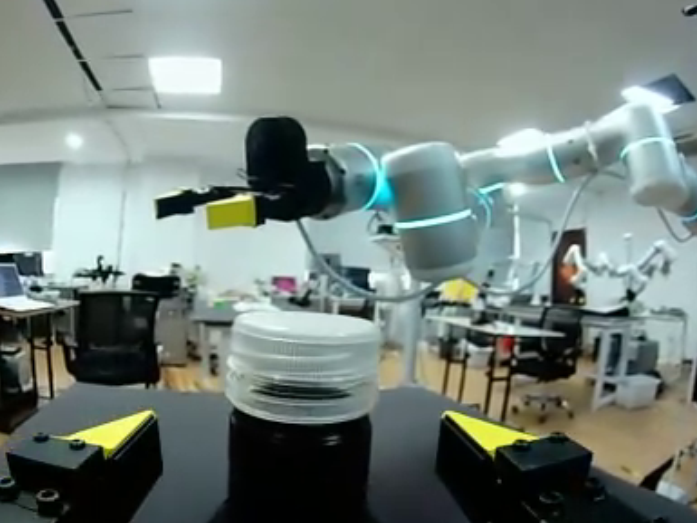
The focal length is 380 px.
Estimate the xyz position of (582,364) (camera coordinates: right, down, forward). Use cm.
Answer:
(313.7, 130.4, 427.8)

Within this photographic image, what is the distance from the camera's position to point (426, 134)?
3611 mm

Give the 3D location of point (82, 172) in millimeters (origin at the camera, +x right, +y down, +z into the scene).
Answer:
(-2941, -1039, 3480)

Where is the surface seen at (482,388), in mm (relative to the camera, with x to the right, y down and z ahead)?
(1326, 1199, 3426)

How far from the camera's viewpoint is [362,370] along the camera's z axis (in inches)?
3.33

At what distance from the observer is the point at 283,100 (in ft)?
9.509

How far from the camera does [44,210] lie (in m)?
3.303

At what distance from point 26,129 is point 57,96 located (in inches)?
25.47

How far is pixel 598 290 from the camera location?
15.659ft

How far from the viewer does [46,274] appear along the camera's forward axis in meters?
3.263

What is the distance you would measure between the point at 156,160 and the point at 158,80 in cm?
168.4

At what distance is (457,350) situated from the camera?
417.8 centimetres

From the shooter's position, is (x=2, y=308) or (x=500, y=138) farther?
(x=500, y=138)

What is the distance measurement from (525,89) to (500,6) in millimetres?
1046

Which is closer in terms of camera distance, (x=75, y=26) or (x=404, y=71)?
(x=75, y=26)

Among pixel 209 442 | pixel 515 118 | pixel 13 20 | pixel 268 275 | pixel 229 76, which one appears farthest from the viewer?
pixel 268 275

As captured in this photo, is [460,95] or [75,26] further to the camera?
[460,95]

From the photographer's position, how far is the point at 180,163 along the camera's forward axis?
12.766ft

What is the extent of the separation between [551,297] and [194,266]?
5009 millimetres

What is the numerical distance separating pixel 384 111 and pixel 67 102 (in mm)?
2719

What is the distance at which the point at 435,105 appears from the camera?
9.839 feet

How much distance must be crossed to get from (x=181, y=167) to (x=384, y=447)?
13.553 feet

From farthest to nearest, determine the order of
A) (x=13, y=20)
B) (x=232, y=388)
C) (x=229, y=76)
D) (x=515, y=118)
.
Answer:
(x=515, y=118) → (x=229, y=76) → (x=13, y=20) → (x=232, y=388)
